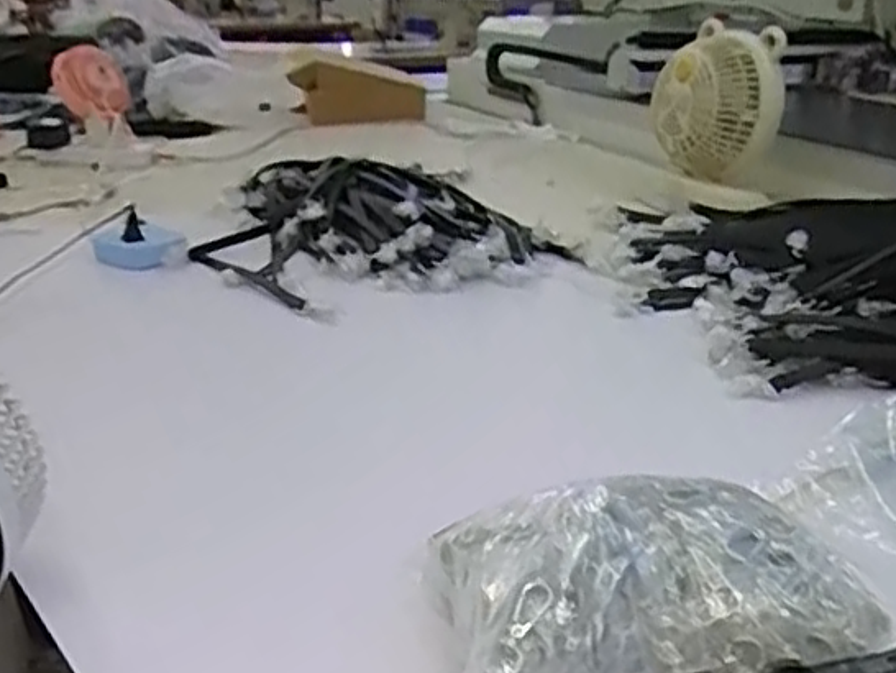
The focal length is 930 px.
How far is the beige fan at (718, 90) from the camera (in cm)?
146.5
